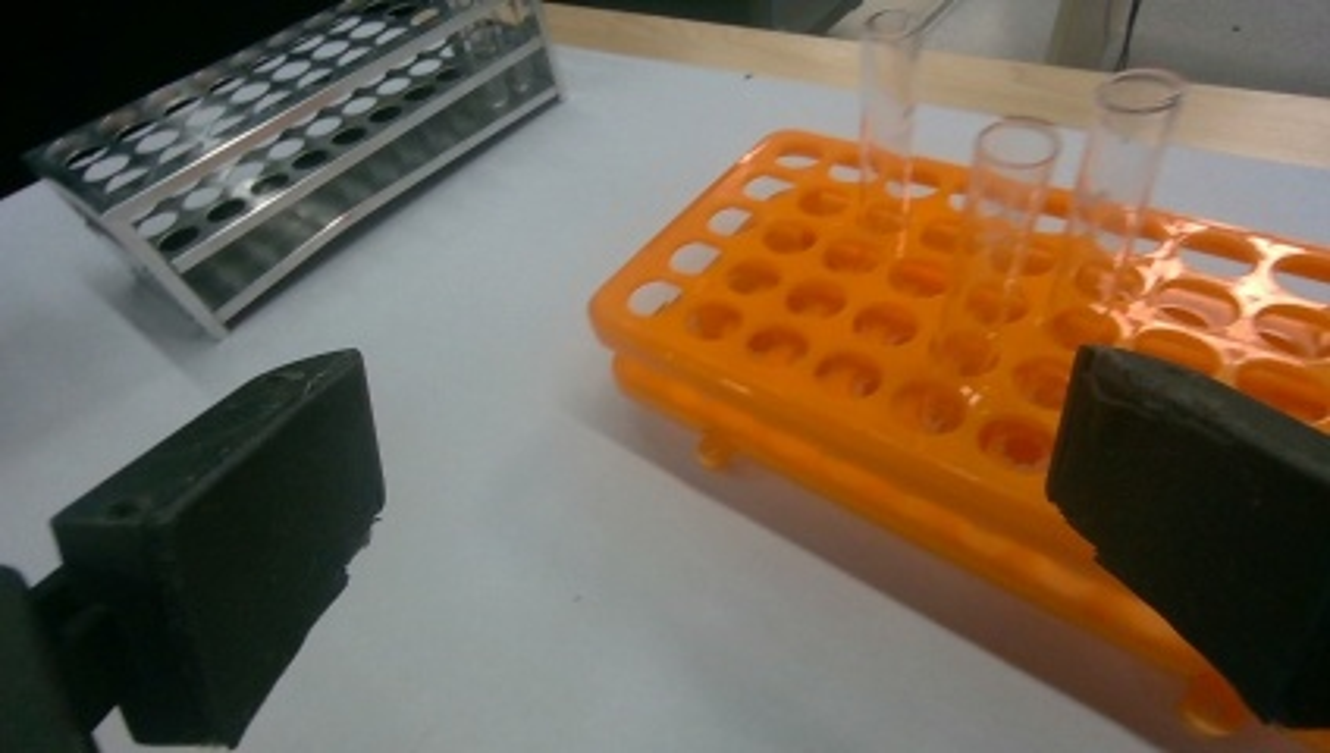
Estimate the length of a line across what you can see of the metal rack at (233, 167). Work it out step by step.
Actual span: about 23.9 cm
Edge pixels: (120, 247), (543, 35)
Span in the image = sqrt((543 - 120)^2 + (247 - 35)^2) = 473 px
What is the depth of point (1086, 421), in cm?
7.8
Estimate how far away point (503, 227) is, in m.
0.344
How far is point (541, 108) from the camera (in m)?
0.423
